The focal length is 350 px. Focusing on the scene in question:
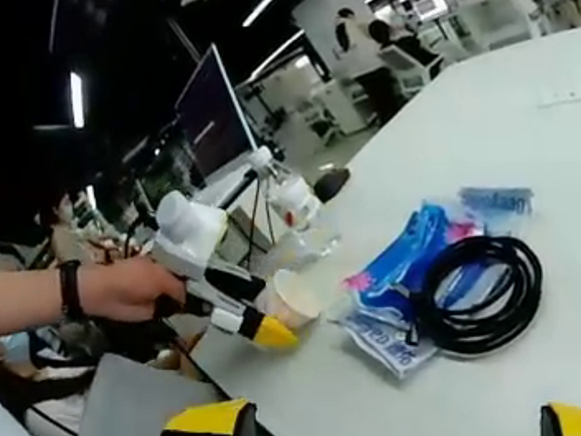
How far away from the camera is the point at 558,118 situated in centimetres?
37.5

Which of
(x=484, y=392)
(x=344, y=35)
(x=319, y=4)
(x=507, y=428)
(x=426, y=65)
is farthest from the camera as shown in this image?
(x=319, y=4)

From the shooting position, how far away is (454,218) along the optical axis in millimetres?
328

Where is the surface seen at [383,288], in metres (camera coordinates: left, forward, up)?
(-0.080, 0.290, -0.061)

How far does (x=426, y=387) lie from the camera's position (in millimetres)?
224

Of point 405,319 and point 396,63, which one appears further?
point 396,63

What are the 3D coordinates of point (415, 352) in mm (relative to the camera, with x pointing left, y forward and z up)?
(-93, 244, -105)

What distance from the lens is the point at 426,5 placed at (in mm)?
3057

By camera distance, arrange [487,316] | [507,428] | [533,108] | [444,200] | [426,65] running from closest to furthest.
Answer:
[507,428], [487,316], [444,200], [533,108], [426,65]

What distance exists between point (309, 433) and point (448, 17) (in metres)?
4.006

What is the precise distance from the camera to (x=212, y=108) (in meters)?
0.715

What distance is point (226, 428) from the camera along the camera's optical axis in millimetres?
92

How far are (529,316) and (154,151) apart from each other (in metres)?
4.913

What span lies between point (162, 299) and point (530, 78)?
0.748 metres

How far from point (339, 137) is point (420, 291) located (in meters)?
4.313

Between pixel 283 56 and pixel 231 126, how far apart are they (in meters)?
4.574

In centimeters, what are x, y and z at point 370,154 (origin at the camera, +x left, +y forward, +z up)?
(-17.4, 75.6, 14.3)

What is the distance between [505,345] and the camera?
201mm

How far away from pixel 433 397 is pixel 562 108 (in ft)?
1.515

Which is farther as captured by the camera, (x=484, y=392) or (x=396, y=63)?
(x=396, y=63)

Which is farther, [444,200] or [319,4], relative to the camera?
[319,4]

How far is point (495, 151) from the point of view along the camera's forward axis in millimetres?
419

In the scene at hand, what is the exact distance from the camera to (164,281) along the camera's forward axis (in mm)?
344
